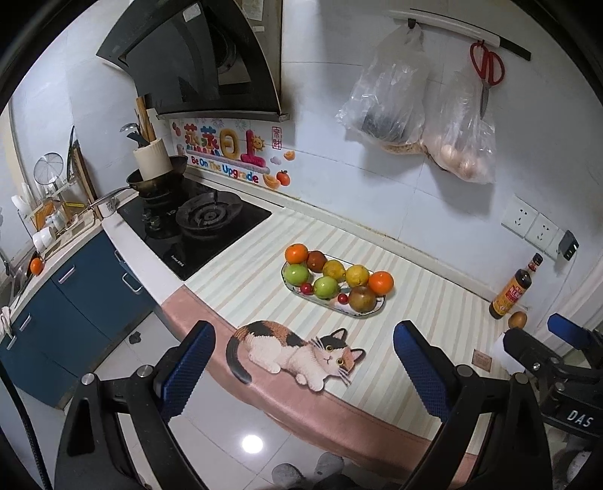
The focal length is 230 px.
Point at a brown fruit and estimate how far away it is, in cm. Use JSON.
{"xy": [363, 300], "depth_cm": 51.0}
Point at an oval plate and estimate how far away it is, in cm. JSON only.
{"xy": [331, 303], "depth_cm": 55.6}
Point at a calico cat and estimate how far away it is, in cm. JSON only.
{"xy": [273, 346], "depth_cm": 48.1}
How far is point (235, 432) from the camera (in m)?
0.878
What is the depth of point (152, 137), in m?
0.758
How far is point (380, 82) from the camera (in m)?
0.345
